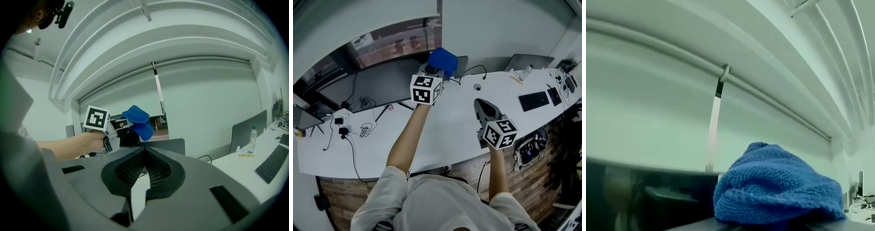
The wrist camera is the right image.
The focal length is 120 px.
In camera coordinates, the spot at pixel 788,104 has a depth of 961 mm.
The range from the camera to the spot at pixel 855,147 is 1641 mm.
From the lens, the spot at pixel 861,85 is about 1821 mm away.
From where the picture was taken, the spot at pixel 683,99 is about 590 mm away.
In this image, the depth of the spot at pixel 668,91 is roughly 566 mm.
A string stretched from the spot at pixel 788,104 to the spot at pixel 683,99 would measure 777 mm.
The distance from the spot at pixel 859,161 to the spot at pixel 668,91 is 3071 mm.
